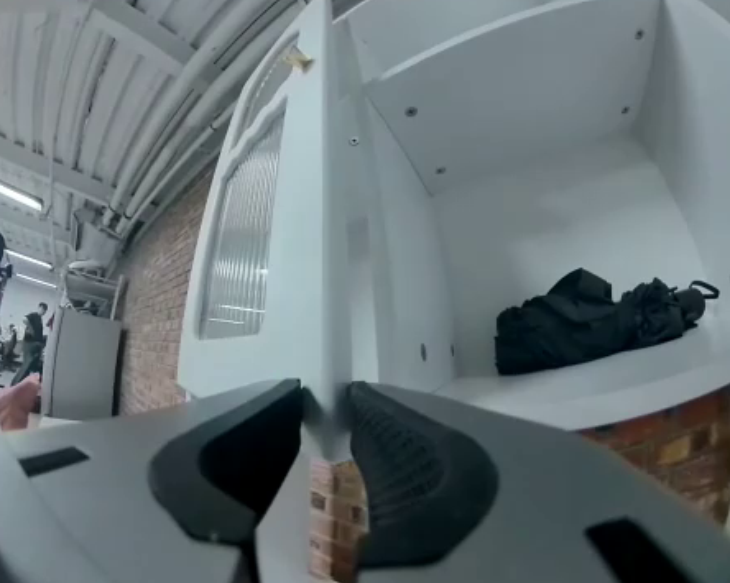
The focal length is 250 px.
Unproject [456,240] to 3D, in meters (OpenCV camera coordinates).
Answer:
(0.147, -0.078, 0.387)

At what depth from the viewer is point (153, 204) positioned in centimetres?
176.4

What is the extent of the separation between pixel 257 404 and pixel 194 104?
199.6 centimetres

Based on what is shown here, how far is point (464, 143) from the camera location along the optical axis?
0.311 m

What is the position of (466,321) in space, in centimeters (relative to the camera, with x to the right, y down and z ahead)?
(14.6, 4.4, 35.7)

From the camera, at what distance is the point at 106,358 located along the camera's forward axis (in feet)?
4.356

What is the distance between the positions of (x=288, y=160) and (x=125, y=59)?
6.558 feet

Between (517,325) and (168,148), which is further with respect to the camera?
(168,148)

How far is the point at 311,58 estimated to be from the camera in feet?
0.571

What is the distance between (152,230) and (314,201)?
2573mm

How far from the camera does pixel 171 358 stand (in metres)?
0.957

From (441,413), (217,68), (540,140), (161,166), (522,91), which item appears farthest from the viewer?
(161,166)

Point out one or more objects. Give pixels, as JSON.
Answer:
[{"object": "black bag", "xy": [599, 314]}, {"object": "cabinet", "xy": [549, 122]}]

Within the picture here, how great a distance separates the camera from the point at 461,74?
21.0 cm

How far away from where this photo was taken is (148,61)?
775 millimetres

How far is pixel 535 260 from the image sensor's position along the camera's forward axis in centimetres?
32.5

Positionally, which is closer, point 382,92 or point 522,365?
point 382,92

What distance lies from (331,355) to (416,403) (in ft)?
0.159
